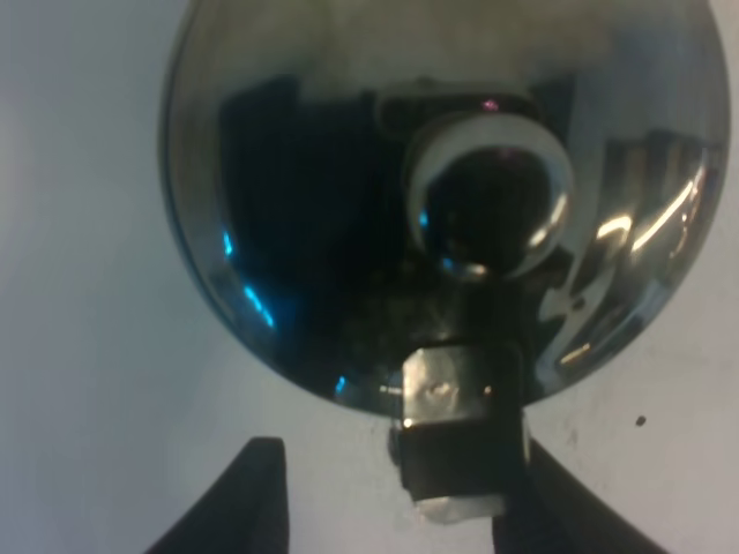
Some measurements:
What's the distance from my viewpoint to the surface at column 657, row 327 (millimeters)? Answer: About 205 millimeters
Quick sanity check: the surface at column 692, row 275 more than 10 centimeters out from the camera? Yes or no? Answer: Yes
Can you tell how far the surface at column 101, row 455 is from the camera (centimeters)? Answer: About 21.1 centimeters
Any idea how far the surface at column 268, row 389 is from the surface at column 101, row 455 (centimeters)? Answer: About 5.5 centimeters
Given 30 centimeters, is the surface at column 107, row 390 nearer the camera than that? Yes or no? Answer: Yes
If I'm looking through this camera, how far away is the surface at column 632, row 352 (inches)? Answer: About 8.2 inches
